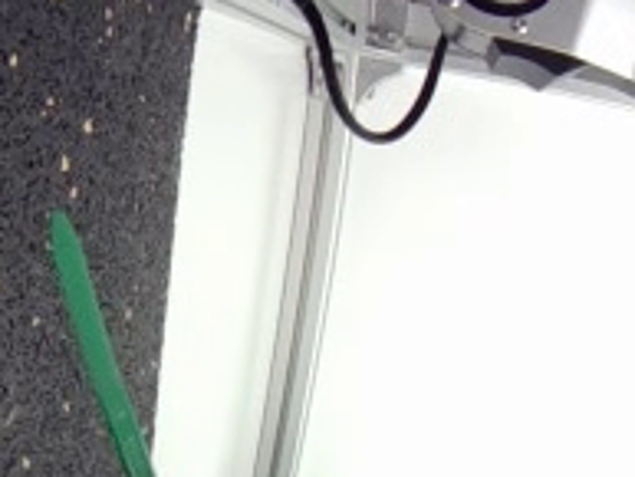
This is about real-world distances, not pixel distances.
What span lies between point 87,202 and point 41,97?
0.05 m

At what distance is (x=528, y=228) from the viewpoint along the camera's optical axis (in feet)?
2.26

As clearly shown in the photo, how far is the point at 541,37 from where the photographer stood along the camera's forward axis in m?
0.25

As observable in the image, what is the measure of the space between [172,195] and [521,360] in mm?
489

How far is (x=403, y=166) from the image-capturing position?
2.293 ft

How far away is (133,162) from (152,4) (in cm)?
6.1

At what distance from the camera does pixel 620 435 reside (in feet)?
2.30

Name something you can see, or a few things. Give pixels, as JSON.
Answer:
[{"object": "tie", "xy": [113, 389]}]

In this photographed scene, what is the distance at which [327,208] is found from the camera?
0.68 metres

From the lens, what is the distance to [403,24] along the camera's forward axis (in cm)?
62.6

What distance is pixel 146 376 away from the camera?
0.33m

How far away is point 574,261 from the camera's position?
68.6cm

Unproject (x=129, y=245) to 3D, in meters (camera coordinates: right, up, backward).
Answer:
(-0.072, -0.002, -0.284)

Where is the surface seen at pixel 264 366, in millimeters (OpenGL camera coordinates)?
(-47, -117, -674)

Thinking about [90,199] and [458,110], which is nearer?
[90,199]

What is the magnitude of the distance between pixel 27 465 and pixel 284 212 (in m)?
0.43

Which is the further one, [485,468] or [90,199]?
[485,468]

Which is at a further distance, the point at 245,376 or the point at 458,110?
the point at 458,110
